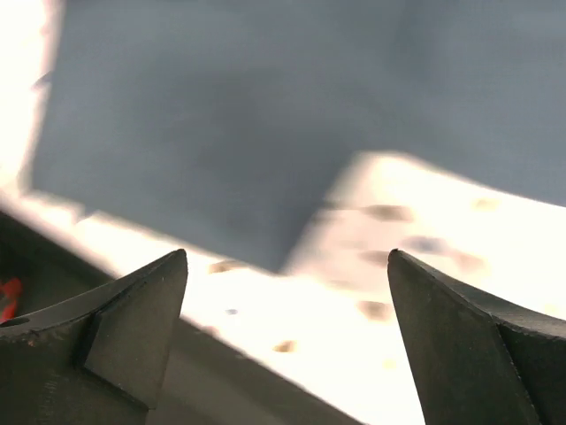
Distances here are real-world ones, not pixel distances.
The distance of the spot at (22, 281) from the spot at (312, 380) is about 22.6 centimeters.
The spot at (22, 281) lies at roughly 25.4 centimeters from the camera.
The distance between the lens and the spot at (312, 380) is 25.6 centimeters.
